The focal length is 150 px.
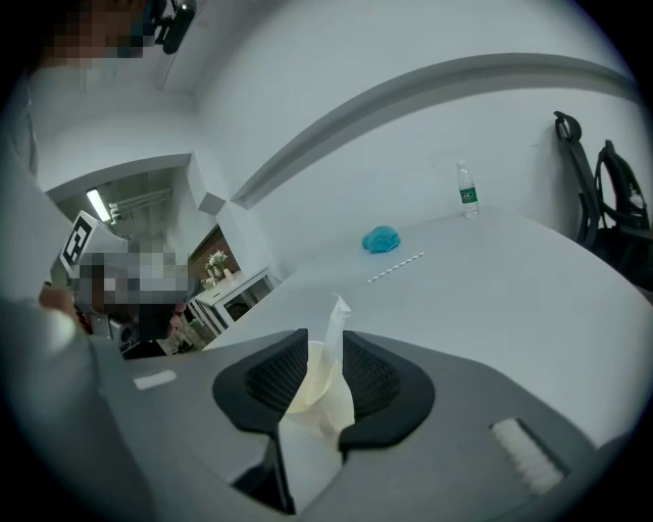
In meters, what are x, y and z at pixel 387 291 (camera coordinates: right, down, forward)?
(0.138, 0.076, 0.341)

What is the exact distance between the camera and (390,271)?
0.416 metres

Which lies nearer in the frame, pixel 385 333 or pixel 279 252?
pixel 385 333

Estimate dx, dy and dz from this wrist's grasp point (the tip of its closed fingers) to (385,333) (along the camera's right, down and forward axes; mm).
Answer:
(103, 73, 127)

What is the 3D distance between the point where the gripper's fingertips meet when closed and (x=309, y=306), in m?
0.330

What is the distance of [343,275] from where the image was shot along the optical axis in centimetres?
52.6

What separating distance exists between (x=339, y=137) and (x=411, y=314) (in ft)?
3.348

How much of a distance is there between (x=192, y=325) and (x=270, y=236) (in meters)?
2.737

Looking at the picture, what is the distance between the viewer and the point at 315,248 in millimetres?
1260

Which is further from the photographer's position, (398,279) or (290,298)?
(290,298)

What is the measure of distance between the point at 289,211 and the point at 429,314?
1206 millimetres

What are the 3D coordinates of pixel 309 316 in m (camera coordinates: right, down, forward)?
(-0.045, 0.147, 0.376)

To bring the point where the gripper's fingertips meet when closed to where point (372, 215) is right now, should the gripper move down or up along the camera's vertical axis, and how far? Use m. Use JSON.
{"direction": "up", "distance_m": 0.326}

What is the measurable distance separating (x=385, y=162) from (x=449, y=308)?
856 mm

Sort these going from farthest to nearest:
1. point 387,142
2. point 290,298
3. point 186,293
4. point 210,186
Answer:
point 210,186, point 387,142, point 290,298, point 186,293

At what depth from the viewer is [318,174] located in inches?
38.38

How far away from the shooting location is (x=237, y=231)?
1405 millimetres

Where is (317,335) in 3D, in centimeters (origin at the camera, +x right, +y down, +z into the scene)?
(-2.0, 15.9, 29.7)

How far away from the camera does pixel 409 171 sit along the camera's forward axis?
73.7cm

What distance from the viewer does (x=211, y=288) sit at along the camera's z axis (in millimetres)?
1384

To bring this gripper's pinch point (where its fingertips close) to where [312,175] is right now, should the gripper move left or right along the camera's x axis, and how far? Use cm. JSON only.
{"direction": "left", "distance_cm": 9.7}

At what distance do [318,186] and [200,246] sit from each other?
271.0 cm

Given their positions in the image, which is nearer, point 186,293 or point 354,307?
point 186,293

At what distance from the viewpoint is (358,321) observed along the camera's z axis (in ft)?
0.952

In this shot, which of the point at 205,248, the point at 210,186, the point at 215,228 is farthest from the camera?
the point at 205,248

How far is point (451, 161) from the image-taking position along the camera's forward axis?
0.612 meters

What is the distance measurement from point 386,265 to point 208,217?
2.374m
